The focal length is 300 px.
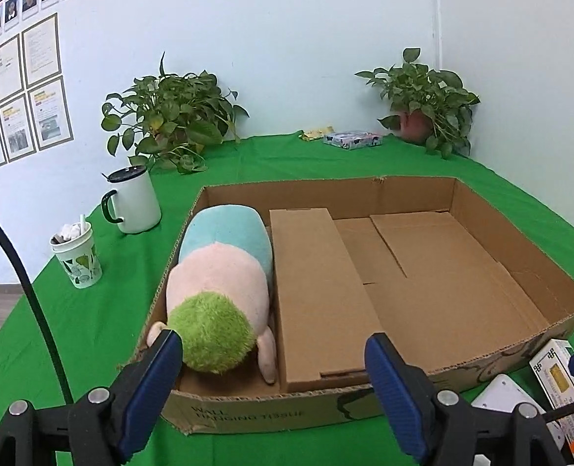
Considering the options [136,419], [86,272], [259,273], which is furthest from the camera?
[86,272]

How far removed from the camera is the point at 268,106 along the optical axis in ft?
3.89

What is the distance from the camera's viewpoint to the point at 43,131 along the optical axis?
43.09 inches

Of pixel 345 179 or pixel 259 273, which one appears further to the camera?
pixel 345 179

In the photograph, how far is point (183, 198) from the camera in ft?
2.17

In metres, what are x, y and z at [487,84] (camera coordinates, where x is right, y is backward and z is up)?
(0.724, -0.804, 0.547)

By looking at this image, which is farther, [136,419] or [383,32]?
[383,32]

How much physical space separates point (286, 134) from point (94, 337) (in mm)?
1112

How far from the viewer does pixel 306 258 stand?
1.033ft

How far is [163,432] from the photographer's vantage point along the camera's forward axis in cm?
20.4

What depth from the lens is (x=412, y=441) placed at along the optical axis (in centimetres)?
6.1

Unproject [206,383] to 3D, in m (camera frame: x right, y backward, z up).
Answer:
(-0.076, -0.250, -0.141)

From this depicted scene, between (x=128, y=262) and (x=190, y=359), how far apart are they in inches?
12.04

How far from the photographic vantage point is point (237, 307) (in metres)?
0.22

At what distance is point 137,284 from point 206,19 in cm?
113.3

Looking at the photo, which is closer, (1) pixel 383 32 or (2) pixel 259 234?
(2) pixel 259 234

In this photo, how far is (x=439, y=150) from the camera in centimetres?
98.9

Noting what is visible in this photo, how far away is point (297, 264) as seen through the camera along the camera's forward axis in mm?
305

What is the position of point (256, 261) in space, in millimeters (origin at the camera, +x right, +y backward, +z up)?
(-29, -278, -27)

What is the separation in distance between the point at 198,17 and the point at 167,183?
78.8 centimetres

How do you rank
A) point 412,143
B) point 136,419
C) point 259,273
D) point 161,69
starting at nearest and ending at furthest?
point 136,419, point 259,273, point 161,69, point 412,143

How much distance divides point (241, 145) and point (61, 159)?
38.50 inches

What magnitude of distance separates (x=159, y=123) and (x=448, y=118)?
0.98 meters
